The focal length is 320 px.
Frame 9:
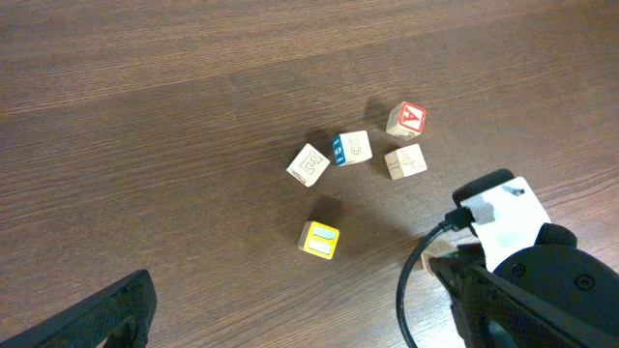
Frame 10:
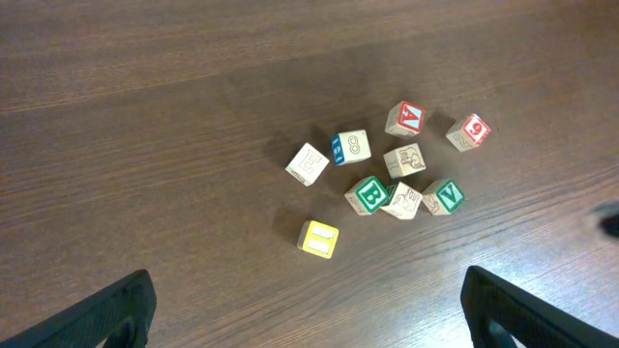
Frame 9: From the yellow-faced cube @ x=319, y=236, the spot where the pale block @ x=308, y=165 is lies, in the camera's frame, 1.1 centimeters to the left, 7.0 centimeters up and 0.9 centimeters forward.
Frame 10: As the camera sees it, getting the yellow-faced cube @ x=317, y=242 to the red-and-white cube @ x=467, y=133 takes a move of 17.9 centimeters to the right, 11.3 centimeters up and 6.2 centimeters forward.
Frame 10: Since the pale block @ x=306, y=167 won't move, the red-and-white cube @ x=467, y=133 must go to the left in the image to meet it.
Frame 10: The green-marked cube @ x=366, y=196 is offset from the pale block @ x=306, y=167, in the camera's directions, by 6.2 centimeters to the right, 3.0 centimeters down and 0.9 centimeters forward.
